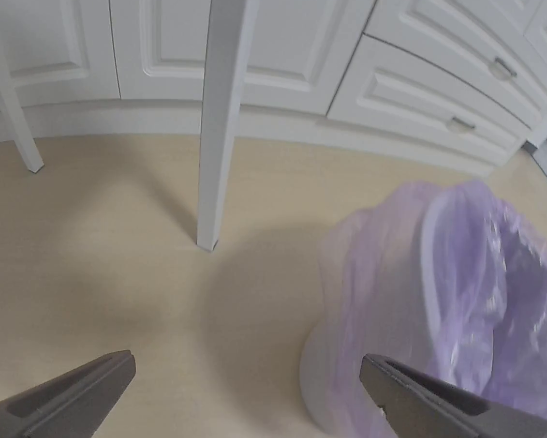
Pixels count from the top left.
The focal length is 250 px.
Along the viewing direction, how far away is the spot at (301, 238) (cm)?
41.3 centimeters
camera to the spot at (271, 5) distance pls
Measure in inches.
12.4 inches
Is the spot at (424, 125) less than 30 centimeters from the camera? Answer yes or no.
no
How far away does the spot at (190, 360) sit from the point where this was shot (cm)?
25.9 centimeters
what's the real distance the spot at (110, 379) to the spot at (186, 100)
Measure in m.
0.463 meters
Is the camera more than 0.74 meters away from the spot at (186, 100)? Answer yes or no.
no
